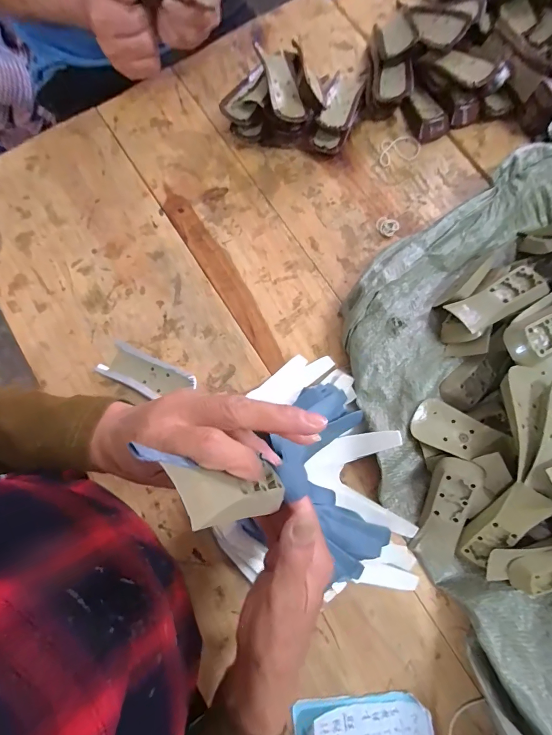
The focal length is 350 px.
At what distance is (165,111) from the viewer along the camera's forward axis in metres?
0.528

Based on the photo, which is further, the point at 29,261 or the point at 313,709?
the point at 29,261

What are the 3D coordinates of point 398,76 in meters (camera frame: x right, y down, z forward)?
(0.168, -0.387, 0.523)

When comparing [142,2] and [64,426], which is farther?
[142,2]

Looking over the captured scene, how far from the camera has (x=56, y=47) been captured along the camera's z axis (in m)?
0.628

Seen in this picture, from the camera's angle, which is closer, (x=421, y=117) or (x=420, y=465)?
(x=420, y=465)

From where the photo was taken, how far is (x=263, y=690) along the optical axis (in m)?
0.196

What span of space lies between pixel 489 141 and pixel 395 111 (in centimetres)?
13.2

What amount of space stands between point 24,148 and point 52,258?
0.563 feet

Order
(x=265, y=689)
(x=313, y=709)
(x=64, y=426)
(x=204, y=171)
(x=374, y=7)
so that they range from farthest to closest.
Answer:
1. (x=374, y=7)
2. (x=204, y=171)
3. (x=313, y=709)
4. (x=64, y=426)
5. (x=265, y=689)

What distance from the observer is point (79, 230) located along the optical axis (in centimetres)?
47.6

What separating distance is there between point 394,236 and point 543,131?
9.29 inches

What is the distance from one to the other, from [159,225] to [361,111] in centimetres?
31.8

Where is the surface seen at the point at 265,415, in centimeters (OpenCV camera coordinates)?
(-0.5, 2.8, 18.8)

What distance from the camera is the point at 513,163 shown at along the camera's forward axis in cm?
43.3

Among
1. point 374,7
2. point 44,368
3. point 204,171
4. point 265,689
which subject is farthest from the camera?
point 374,7

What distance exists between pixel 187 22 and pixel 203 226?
21.3 centimetres

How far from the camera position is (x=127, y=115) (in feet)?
1.742

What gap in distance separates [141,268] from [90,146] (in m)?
0.203

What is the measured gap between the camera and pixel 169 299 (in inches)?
17.52

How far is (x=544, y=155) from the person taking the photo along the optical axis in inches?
17.49

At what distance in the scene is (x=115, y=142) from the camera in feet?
1.704

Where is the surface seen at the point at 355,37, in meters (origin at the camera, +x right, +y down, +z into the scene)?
(0.115, -0.463, 0.562)
